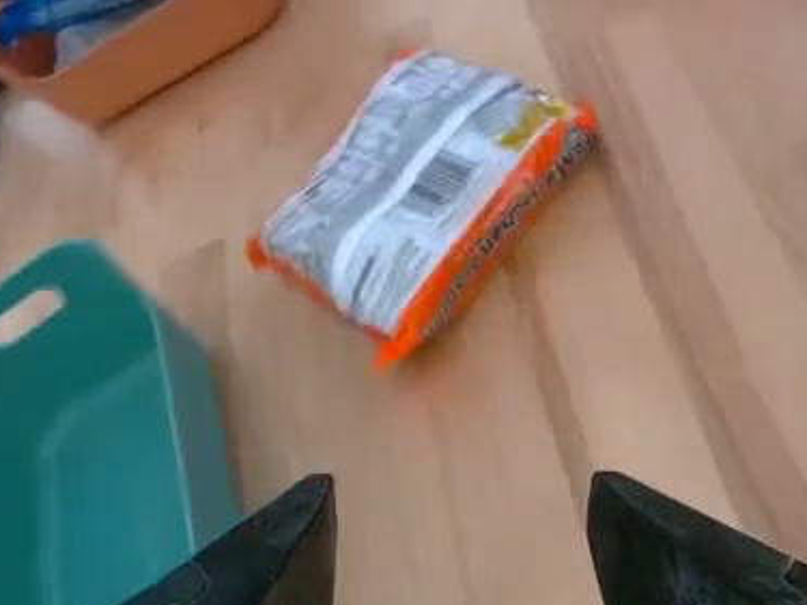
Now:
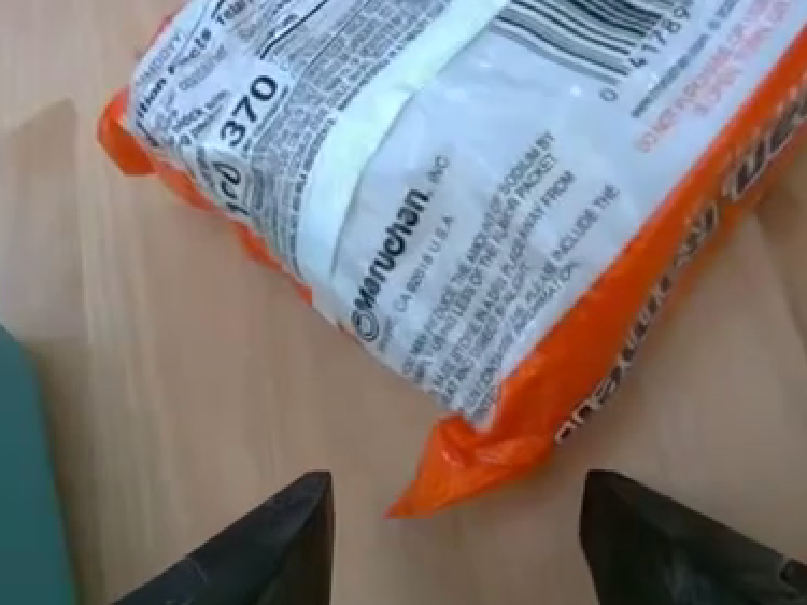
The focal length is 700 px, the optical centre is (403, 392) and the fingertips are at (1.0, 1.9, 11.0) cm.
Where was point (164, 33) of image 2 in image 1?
[278, 209]
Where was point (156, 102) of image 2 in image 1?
[274, 235]
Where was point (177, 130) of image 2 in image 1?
[283, 245]
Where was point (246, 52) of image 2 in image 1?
[314, 213]
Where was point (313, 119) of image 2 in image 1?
[337, 235]
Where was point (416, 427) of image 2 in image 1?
[374, 339]
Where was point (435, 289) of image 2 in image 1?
[379, 289]
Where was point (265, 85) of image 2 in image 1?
[321, 224]
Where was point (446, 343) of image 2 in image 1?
[383, 306]
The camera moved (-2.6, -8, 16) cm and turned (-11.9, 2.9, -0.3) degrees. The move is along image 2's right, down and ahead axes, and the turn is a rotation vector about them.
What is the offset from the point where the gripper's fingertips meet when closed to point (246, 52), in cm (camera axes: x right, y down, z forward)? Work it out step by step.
In image 1: (314, 213)
Lens distortion: small, but the point shifts too little to triangulate reliably
Depth ≈ 10.5 cm
Right of the camera = (x − centre x) × depth ÷ focal length = (246 − 403) × 10.5 ÷ 700 = -2.4 cm
Down from the camera = (y − centre y) × depth ÷ focal length = (52 − 392) × 10.5 ÷ 700 = -5.1 cm
Offset = (right, down, depth) − fingertips = (-2.4, -5.1, 10.5) − (1.0, 1.9, 11.0) = (-3.4, -7.0, -0.5) cm
Between the fingers? no
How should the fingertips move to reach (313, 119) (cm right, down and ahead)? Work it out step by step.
In image 1: (337, 235)
Lens distortion: small
Without the rotation = (337, 235) rotated by (11.9, -2.9, 0.3) degrees = (296, 70)
Disparity in y = 70 − 119 = -49 px
Pixels from centre = 70 − 392 = -322 px
Depth = (focal length × move down − pixels from centre × move ahead) ÷ disparity = (700 × (-8) − (-322) × 16) ÷ (-49) = (-5600 − (-5152)) ÷ (-49) = -448 ÷ (-49) = 9.1 cm
Right of the camera = (x − centre x) × depth ÷ focal length = (313 − 403) × 9.1 ÷ 700 = -1.2 cm
Down from the camera = (y − centre y) × depth ÷ focal length = (119 − 392) × 9.1 ÷ 700 = -3.5 cm
Offset = (right, down, depth) − fingertips = (-1.2, -3.5, 9.1) − (1.0, 1.9, 11.0) = (-2.2, -5.4, -1.9) cm
Between the fingers? no
